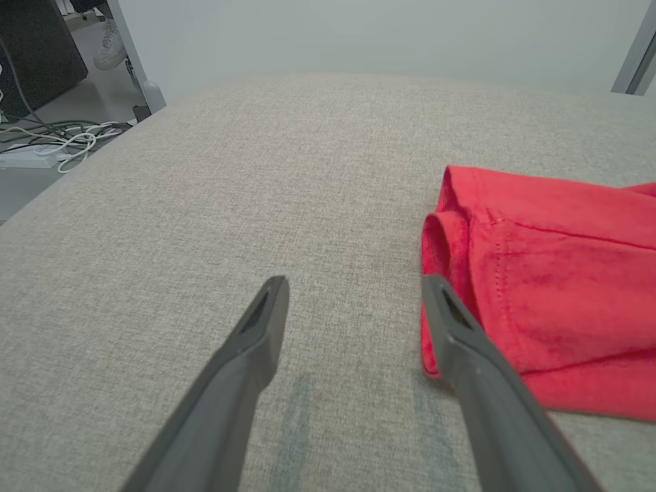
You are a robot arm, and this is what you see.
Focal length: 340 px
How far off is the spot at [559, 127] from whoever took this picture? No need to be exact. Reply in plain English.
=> The camera is 26 centimeters from the spot at [559, 127].
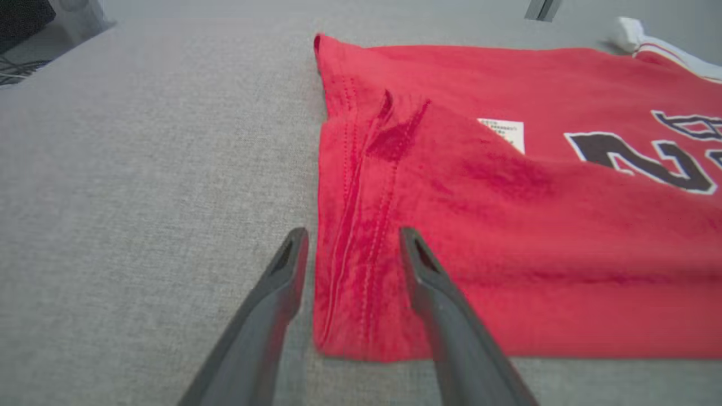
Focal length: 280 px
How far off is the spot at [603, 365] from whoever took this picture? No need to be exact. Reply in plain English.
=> The camera is 10 centimeters from the spot at [603, 365].
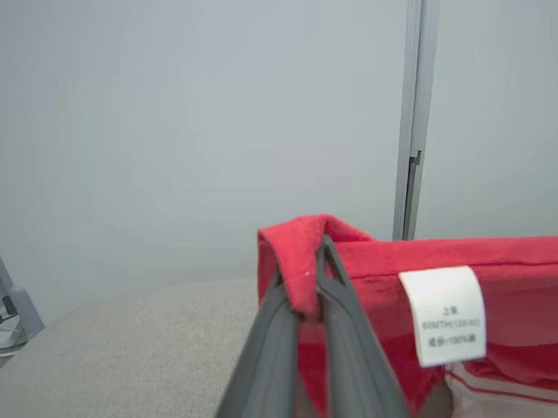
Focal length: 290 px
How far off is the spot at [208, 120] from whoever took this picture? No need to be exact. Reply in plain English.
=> The camera is 64 centimeters from the spot at [208, 120].
